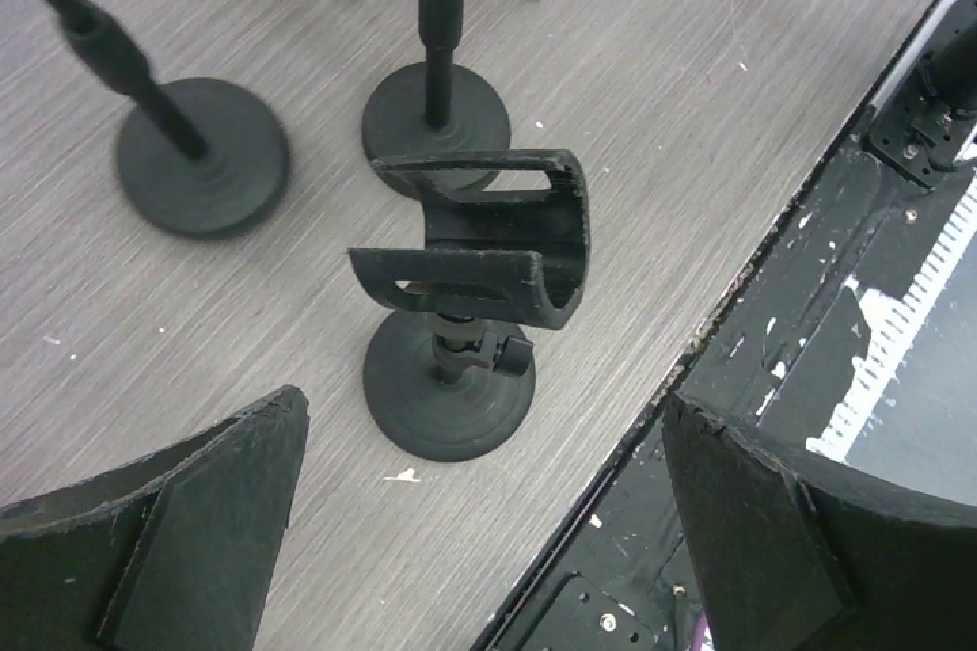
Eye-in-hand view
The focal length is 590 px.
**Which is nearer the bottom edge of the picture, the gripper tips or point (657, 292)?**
The gripper tips are closer to the bottom edge than point (657, 292).

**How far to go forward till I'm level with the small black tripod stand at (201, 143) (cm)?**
25.2 cm or so.

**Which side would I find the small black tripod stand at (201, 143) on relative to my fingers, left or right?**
The small black tripod stand at (201, 143)? left.

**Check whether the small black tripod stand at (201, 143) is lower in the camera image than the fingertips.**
No.

